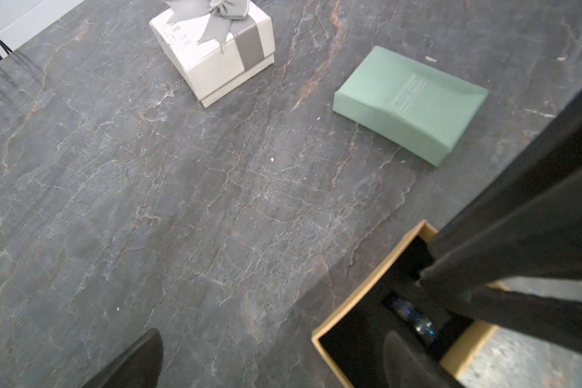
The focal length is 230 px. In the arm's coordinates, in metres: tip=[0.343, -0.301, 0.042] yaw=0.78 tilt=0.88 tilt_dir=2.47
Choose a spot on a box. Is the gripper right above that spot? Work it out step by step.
Box: at (407, 100)
Going straight down, the gripper lands at: (284, 329)
Offset right in the image ≈ 0.086 m
Offset up in the image ≈ 0.128 m
Image right, in the arm's axes = (cos(yaw), sin(yaw)) = (cos(0.78), sin(0.78)) = (0.711, 0.703)
Image up, in the arm's axes = (-sin(yaw), cos(yaw)) = (-0.703, 0.711)
Move = offset right · image right + offset up · image up = 0.086 · (0.711, 0.703) + 0.128 · (-0.703, 0.711) = (-0.029, 0.151) m
New position = tip + move = (0.343, -0.301) + (-0.029, 0.151) = (0.314, -0.150) m
Length of the move = √((-0.029)² + 0.151²) = 0.154 m
Lined up (within 0.02 m)? 0.154 ≥ 0.02, so no
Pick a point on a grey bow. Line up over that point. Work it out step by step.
Grey bow: at (218, 26)
Going straight down, the gripper lands at: (284, 329)
Offset right in the image ≈ -0.042 m
Offset up in the image ≈ 0.194 m
Image right, in the arm's axes = (cos(yaw), sin(yaw)) = (cos(0.78), sin(0.78)) = (0.711, 0.703)
Image up, in the arm's axes = (-sin(yaw), cos(yaw)) = (-0.703, 0.711)
Move = offset right · image right + offset up · image up = -0.042 · (0.711, 0.703) + 0.194 · (-0.703, 0.711) = (-0.166, 0.108) m
New position = tip + move = (0.343, -0.301) + (-0.166, 0.108) = (0.177, -0.193) m
Length of the move = √((-0.166)² + 0.108²) = 0.198 m
Lined up before the move (within 0.02 m)? 0.198 ≥ 0.02, so no
